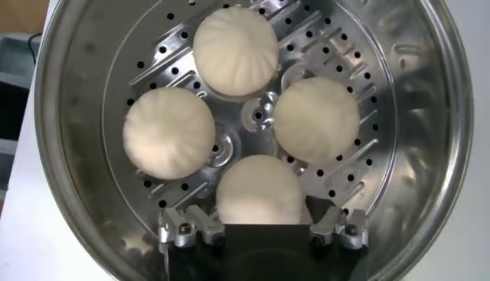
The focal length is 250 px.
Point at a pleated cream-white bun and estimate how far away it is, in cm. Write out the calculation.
Location: (169, 130)
Edges: (123, 133), (214, 133)
Span in the image = 214 − 123 = 91 px
Real span ≈ 7.2 cm
Distance from the camera = focal length × real span ÷ span in the image = 250 × 7.2 ÷ 91 = 19.8 cm
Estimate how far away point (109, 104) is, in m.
0.222
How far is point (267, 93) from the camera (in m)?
0.241
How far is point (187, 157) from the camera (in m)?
0.201
